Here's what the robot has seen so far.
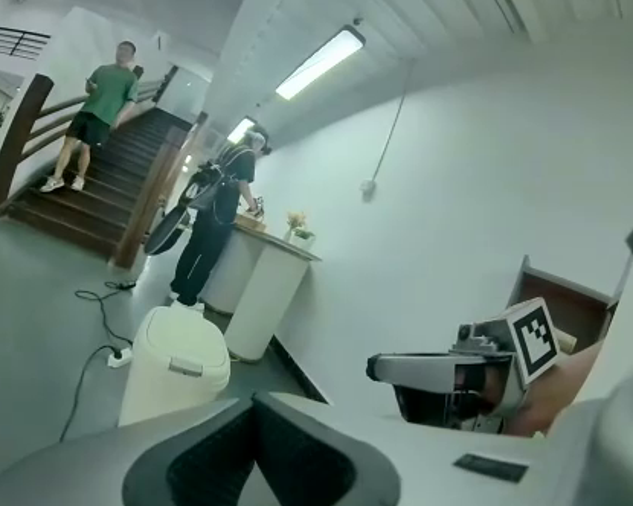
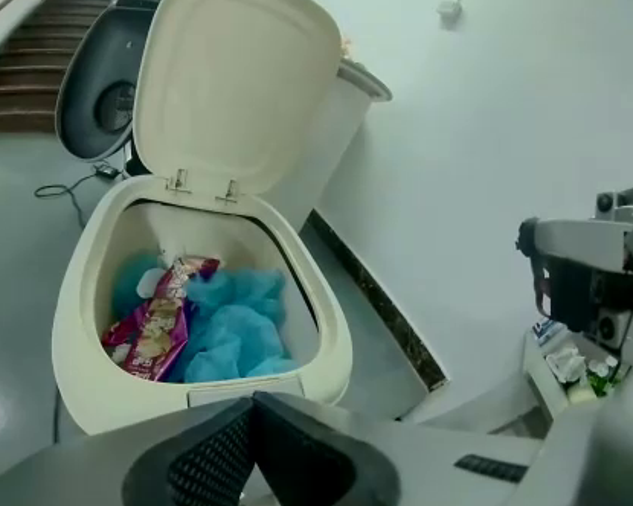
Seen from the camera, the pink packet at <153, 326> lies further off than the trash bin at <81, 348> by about 0.12 m.
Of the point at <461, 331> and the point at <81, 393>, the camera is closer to the point at <81, 393>.
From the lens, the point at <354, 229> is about 1.25 m away.
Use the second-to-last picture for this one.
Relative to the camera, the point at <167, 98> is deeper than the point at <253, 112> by 1.14 m.
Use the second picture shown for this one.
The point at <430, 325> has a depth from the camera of 0.91 m.
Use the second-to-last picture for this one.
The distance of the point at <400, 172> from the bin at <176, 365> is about 1.60 m.
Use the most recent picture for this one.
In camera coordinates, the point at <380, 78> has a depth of 1.14 m.
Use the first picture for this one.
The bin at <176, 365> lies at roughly 0.35 m from the camera.
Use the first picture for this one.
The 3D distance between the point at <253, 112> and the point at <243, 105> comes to 0.21 m.
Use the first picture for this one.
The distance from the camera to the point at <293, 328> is 1.66 m.
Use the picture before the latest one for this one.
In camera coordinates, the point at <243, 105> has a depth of 3.37 m.
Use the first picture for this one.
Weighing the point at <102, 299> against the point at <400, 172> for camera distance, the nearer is the point at <102, 299>.
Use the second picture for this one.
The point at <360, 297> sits 1.12 m from the camera.
